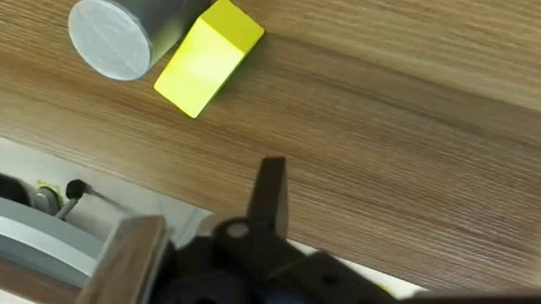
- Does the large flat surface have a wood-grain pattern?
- Yes, it does.
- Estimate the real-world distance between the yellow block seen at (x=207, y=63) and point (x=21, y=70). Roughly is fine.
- 16 cm.
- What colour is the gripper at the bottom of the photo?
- The gripper is black.
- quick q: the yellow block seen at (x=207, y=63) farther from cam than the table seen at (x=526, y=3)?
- Yes.
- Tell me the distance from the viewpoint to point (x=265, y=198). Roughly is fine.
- 13 cm.
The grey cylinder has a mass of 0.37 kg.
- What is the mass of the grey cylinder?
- The grey cylinder has a mass of 0.37 kg.
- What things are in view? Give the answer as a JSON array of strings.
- ["yellow block", "grey cylinder", "table", "gripper", "grey curved object"]
